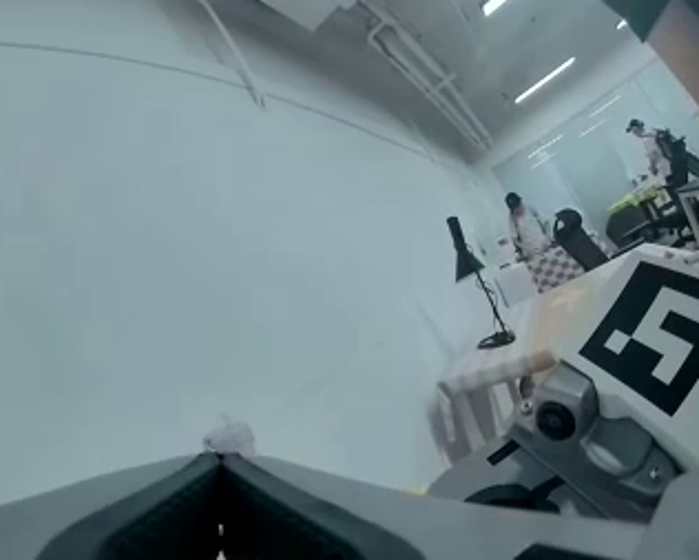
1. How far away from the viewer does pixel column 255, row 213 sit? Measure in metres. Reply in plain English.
Looks like 0.999 m.
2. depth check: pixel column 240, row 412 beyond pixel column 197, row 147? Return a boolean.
false
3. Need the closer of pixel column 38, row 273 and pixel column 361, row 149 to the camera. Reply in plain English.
Pixel column 38, row 273 is the nearer one.
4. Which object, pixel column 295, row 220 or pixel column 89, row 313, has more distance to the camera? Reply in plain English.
Pixel column 295, row 220, it's more distant.
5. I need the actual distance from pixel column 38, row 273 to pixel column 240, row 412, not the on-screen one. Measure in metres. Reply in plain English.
I get 0.509 m.
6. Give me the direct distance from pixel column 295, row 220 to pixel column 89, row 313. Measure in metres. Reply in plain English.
Looks like 0.776 m.
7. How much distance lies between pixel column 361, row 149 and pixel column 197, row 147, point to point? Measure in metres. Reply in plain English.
1.320 m or so.
